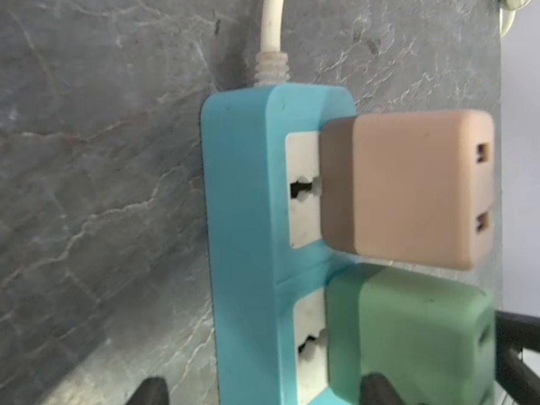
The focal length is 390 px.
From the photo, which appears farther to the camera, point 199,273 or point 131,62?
point 199,273

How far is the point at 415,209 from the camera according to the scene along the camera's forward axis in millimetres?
108

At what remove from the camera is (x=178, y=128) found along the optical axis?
0.123 m

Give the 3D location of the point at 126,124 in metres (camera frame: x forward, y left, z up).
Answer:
(0.110, 0.042, 0.022)

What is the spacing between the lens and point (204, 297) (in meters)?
0.137

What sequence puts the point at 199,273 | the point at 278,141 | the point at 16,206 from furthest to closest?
the point at 199,273 → the point at 278,141 → the point at 16,206

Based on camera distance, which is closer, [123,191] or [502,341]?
[123,191]

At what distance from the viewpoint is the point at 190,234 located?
130 mm

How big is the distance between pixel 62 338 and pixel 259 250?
5.8 cm

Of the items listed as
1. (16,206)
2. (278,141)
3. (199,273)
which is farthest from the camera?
(199,273)

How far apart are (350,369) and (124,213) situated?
0.282 ft

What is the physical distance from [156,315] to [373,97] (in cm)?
15.5

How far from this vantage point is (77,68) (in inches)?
3.92

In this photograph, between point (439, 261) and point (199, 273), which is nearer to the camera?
point (439, 261)

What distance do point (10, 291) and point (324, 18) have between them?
0.516 ft

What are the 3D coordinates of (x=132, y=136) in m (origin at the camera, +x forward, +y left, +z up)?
(0.112, 0.041, 0.018)

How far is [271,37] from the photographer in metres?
0.135

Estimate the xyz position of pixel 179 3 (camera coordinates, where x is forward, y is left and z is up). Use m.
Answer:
(0.120, 0.029, 0.060)

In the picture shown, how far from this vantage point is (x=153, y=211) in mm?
119

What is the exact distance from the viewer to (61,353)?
10.3cm

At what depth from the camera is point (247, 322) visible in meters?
0.129

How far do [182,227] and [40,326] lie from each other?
47mm

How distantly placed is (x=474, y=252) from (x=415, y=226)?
0.050 ft
